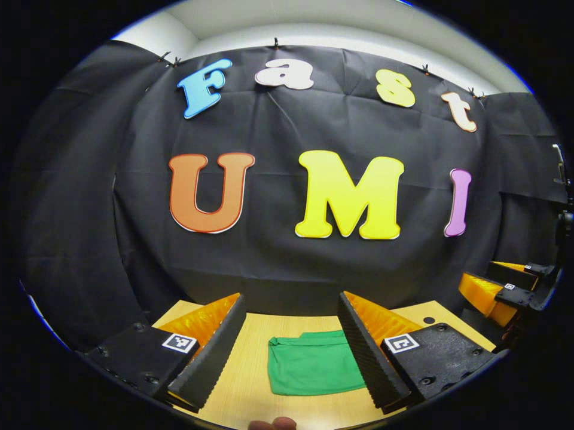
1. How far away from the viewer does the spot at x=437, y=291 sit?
Depth: 0.558 metres.
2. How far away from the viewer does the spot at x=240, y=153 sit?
Depth: 0.556 metres.
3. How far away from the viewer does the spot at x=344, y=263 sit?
Depth: 0.552 metres.
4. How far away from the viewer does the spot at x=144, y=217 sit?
Depth: 0.533 metres.
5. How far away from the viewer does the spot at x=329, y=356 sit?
Depth: 0.364 metres.
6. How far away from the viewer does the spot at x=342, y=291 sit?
Depth: 0.565 metres.
